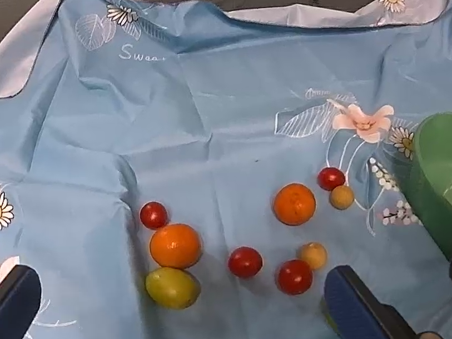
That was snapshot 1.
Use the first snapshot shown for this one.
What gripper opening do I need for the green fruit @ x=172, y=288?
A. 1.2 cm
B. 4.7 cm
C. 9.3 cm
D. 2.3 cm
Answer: B.
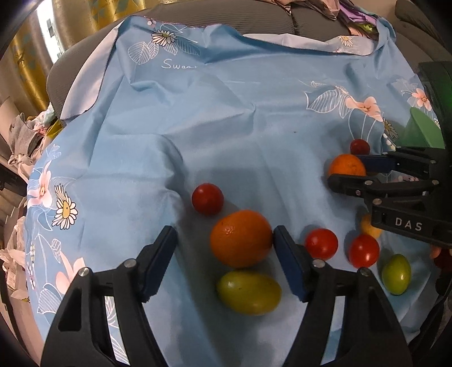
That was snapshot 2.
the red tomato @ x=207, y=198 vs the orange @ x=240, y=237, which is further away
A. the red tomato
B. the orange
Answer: A.
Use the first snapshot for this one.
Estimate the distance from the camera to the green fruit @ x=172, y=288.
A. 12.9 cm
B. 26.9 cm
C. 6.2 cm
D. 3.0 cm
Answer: B.
